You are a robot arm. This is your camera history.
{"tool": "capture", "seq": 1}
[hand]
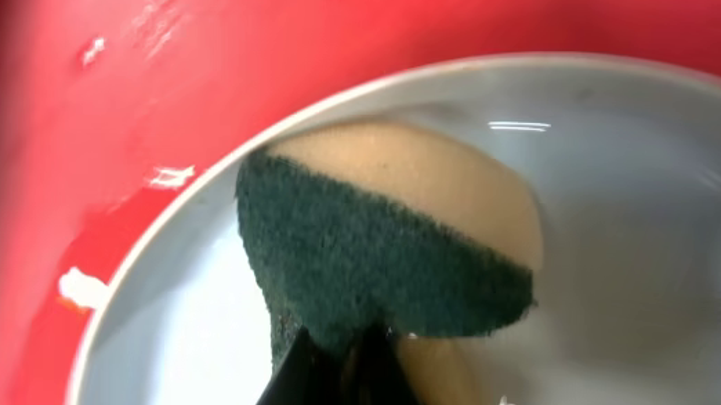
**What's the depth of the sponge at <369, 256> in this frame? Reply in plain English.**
0.09 m from the camera.

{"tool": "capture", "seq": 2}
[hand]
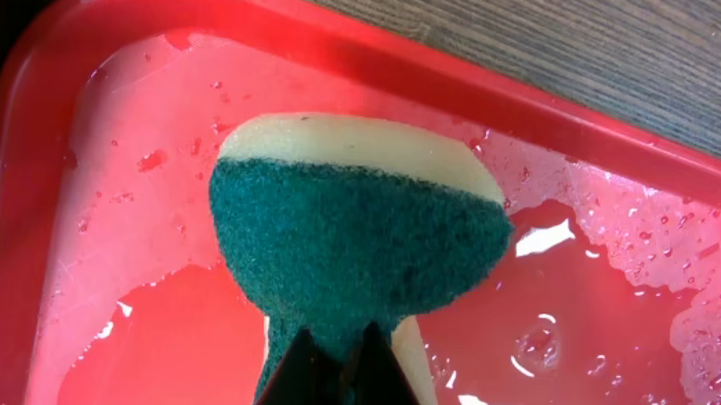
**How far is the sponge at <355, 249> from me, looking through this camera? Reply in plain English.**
Estimated at 0.09 m.

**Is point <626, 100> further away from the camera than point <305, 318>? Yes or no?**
yes

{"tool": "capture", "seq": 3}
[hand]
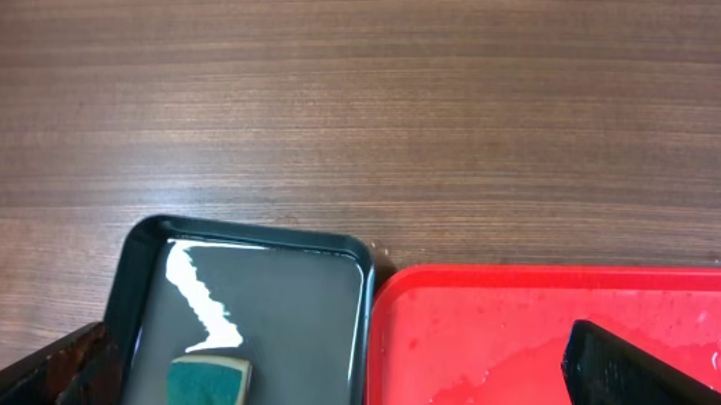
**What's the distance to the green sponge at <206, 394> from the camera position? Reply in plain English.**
Around 0.30 m.

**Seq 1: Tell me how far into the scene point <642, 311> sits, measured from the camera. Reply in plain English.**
About 0.10 m.

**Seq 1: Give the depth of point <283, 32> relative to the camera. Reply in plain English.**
Close to 0.09 m.

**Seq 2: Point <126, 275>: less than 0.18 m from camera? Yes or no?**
yes

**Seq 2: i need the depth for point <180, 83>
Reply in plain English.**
I'd say 0.12 m.

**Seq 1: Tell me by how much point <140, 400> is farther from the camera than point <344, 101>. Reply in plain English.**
Depth difference is 0.02 m.

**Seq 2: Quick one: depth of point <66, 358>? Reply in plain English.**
Close to 0.15 m.

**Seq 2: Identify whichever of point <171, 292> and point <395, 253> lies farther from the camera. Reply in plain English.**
I'd go with point <171, 292>.

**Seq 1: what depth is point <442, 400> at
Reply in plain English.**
Depth: 0.10 m.

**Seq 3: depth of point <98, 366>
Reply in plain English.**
0.09 m from the camera.

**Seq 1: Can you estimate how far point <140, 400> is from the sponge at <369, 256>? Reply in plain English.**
Around 0.07 m, point to point.

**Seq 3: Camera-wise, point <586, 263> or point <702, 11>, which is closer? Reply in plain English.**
Point <586, 263> is closest.

